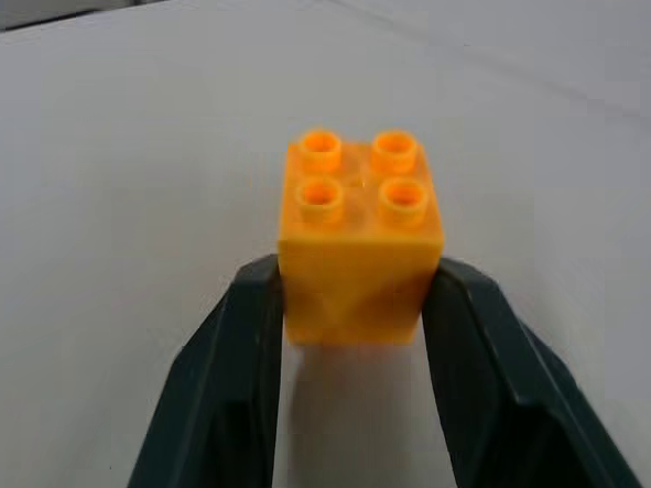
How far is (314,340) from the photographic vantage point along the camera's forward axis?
0.097 meters

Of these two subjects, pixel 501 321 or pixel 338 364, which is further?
pixel 338 364

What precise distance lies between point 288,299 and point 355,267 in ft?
0.058

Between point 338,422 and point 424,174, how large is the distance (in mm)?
55

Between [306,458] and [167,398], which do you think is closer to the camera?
[167,398]

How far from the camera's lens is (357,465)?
0.085 metres

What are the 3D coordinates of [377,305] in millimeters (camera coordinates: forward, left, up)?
(95, -11, -13)

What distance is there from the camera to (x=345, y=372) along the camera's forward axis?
0.094 metres

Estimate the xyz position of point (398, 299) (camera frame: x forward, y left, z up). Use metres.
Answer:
(0.092, -0.015, -0.012)

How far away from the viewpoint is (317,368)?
0.095 m

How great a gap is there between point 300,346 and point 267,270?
0.024m

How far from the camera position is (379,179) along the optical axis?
0.091m

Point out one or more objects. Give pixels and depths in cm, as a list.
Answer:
- yellow-orange cube (358, 235): 8.0 cm

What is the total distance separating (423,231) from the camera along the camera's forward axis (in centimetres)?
8.1

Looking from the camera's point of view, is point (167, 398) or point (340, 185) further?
point (340, 185)

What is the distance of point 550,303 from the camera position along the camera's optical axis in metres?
0.119

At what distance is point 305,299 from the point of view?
93 millimetres
